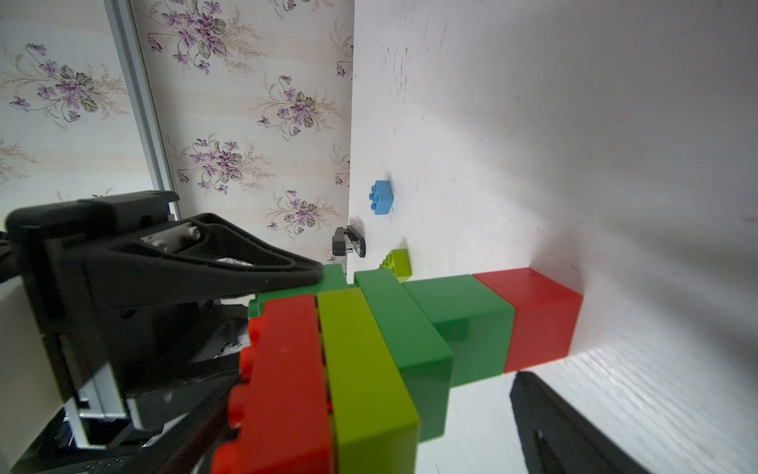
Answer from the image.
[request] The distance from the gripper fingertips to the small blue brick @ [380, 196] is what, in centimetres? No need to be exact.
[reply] 26cm
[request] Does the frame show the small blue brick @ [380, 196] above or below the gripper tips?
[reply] above
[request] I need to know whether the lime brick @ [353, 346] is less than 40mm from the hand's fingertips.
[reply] yes
